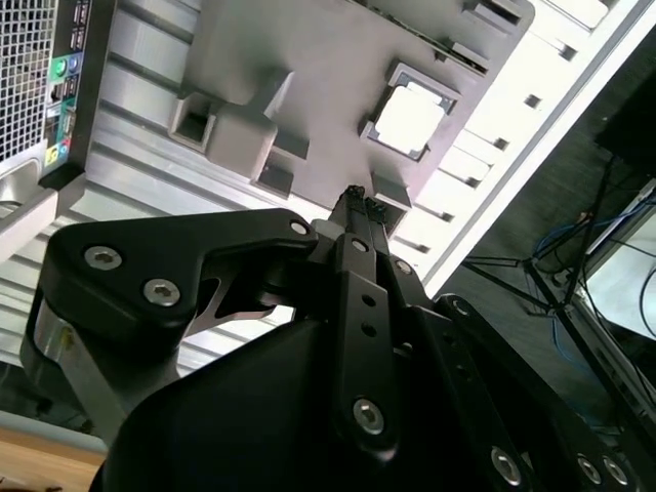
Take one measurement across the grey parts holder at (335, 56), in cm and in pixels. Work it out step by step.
Real span ≈ 22.8 cm
Opposite edges: (178, 104), (478, 104)
Span in the image = 478 - 178 = 300 px
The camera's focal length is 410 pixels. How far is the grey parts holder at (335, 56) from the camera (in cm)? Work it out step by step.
Depth = focal length × real span / span in the image = 410 × 22.8 / 300 = 31.2 cm
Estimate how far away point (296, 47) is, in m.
0.302
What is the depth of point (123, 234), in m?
0.081
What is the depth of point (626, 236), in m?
1.196
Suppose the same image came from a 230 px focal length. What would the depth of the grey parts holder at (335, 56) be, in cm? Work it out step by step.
Depth = focal length × real span / span in the image = 230 × 22.8 / 300 = 17.5 cm
